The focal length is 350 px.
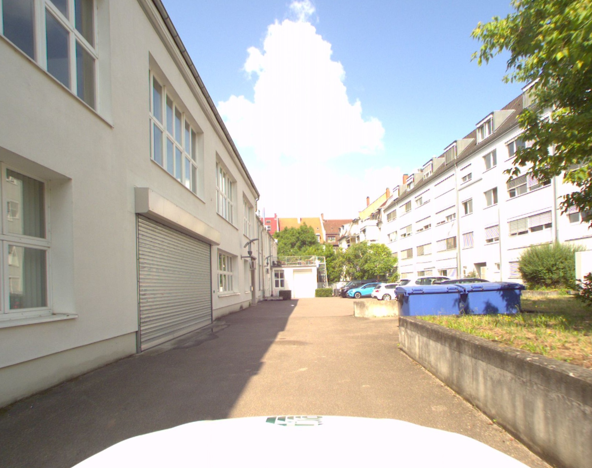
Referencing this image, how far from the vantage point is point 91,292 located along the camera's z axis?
6.38 meters

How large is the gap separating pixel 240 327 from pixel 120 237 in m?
6.11

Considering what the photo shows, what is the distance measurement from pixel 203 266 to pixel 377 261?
37526 mm

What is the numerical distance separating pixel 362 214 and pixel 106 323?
66183mm

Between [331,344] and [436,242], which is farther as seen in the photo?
[436,242]

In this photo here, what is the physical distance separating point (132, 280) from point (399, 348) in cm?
603

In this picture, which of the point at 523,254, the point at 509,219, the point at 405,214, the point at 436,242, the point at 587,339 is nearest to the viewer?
the point at 587,339

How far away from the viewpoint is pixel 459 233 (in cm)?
3431

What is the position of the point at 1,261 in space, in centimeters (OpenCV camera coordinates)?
(-371, 34, 431)

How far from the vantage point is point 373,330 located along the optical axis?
10382mm

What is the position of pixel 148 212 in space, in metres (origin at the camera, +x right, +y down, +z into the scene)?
(-3.72, -0.52, 8.84)

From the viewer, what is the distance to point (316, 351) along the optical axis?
7.45m

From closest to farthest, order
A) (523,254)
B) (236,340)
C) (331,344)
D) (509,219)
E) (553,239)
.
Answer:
(331,344)
(236,340)
(523,254)
(553,239)
(509,219)

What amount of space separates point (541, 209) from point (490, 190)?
1860 mm

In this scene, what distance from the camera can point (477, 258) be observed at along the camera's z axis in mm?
31263

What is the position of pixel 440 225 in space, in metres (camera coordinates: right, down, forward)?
(15.57, -0.74, 38.08)

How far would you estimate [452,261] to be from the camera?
1395 inches

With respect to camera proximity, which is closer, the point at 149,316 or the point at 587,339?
the point at 587,339

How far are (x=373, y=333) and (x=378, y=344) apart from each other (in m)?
1.91

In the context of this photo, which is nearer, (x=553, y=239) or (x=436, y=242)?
(x=553, y=239)

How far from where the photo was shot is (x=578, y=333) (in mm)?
4299

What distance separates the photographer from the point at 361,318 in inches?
543

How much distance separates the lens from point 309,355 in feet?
22.9
